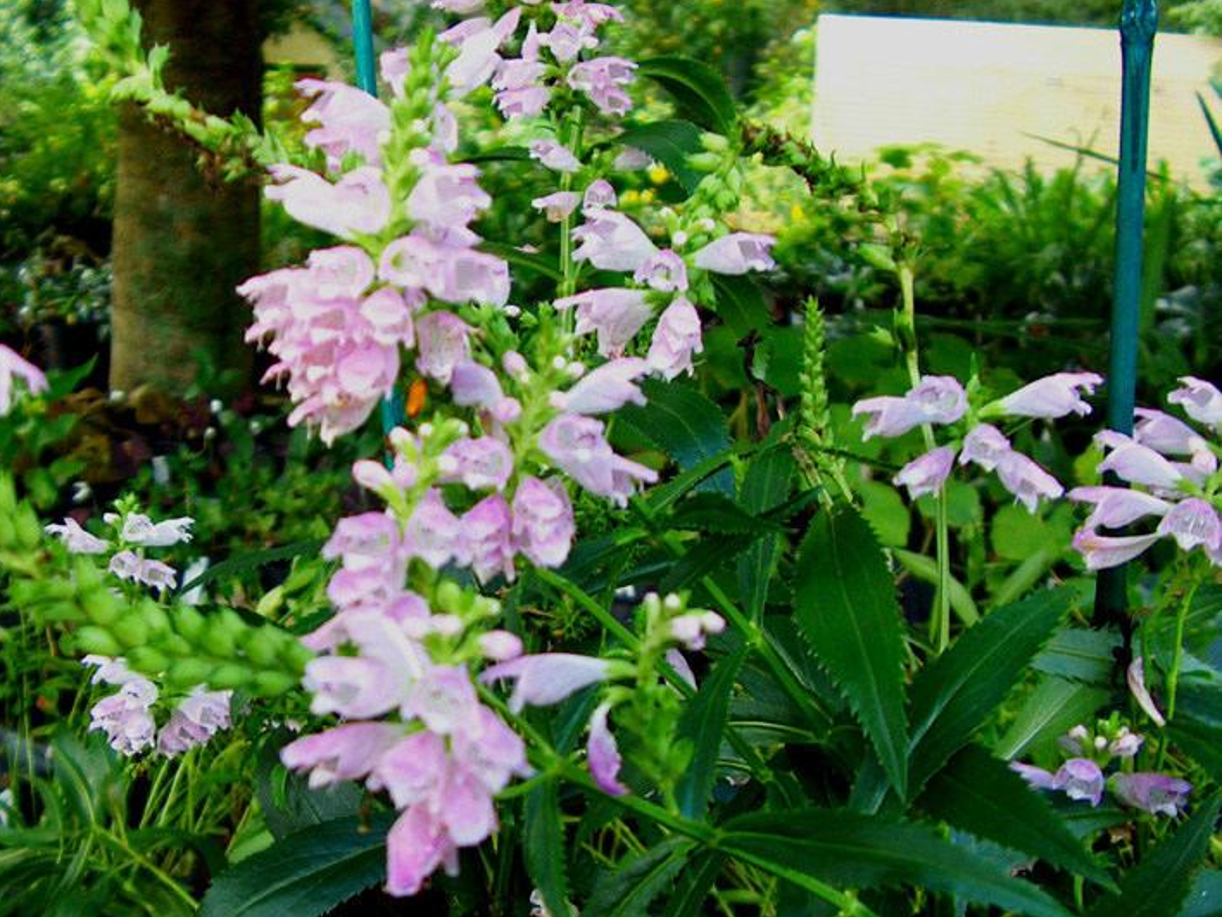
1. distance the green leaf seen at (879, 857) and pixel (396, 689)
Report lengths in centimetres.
14.8 centimeters
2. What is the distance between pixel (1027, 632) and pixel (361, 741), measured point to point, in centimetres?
24.2 centimeters
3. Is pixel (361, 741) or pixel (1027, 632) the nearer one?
pixel (361, 741)
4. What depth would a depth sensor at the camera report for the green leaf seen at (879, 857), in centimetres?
42.8 centimeters
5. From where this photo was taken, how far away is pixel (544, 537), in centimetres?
41.7 centimeters
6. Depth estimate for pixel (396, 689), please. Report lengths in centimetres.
36.9 centimeters
